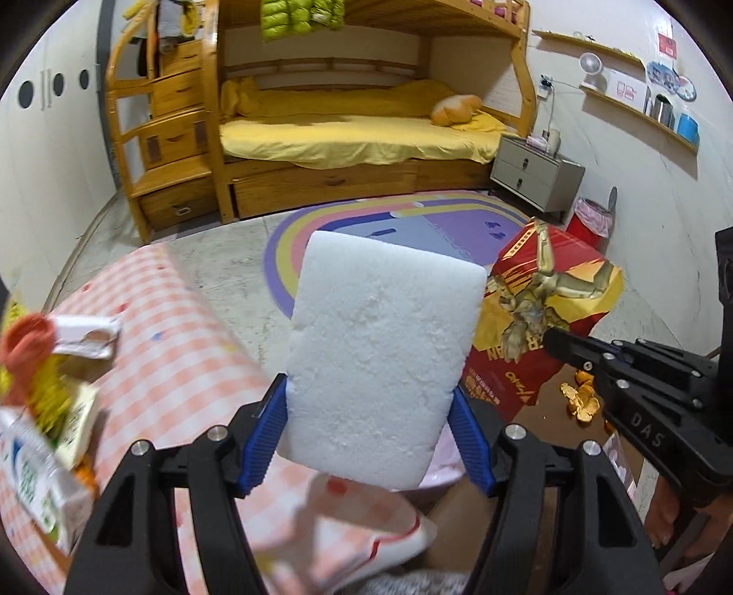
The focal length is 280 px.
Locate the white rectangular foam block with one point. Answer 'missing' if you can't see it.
(383,362)
